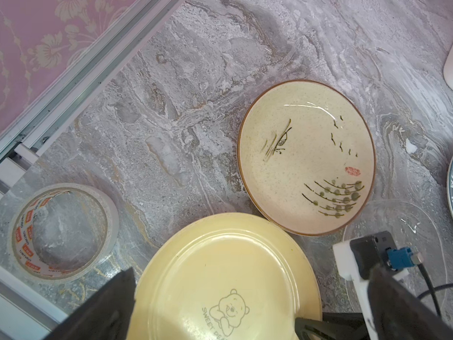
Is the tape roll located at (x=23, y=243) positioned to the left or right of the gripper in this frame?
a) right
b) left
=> b
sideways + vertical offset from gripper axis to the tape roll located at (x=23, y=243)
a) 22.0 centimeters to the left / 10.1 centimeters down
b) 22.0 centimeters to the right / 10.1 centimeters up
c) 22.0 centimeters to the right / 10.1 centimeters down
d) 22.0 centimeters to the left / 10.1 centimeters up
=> a
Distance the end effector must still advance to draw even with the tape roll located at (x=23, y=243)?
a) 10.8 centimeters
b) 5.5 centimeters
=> a
